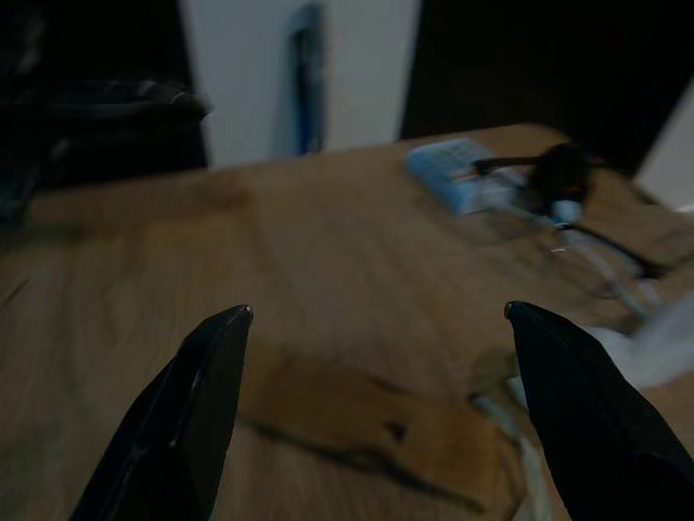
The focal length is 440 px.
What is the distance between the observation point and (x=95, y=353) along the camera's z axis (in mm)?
227

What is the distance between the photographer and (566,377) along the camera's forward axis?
0.269 feet

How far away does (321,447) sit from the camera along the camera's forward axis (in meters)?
0.19

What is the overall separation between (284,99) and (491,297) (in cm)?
52.7

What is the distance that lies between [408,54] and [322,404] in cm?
65.3

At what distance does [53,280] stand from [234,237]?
4.32 inches

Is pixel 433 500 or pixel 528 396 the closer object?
pixel 528 396

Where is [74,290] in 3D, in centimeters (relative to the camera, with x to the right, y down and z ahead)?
(-15.9, 2.1, 26.0)

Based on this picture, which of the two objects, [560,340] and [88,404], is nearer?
[560,340]

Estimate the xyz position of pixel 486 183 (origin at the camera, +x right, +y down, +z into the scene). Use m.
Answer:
(0.103, -0.052, 0.323)

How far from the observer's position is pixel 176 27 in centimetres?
57.2

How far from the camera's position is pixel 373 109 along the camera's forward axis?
0.76 m

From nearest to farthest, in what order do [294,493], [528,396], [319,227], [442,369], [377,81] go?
[528,396] < [294,493] < [442,369] < [319,227] < [377,81]

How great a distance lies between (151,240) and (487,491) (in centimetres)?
24.6

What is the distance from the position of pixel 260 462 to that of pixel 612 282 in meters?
0.24

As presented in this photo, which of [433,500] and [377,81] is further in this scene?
[377,81]

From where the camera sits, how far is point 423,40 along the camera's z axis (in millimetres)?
713

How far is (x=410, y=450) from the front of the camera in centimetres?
19.5

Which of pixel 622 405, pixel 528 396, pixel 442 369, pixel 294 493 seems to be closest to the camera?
pixel 622 405

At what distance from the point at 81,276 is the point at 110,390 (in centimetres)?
9.1

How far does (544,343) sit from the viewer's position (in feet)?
0.30

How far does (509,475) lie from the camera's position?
189mm

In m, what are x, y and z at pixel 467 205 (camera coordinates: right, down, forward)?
(0.088, -0.036, 0.317)
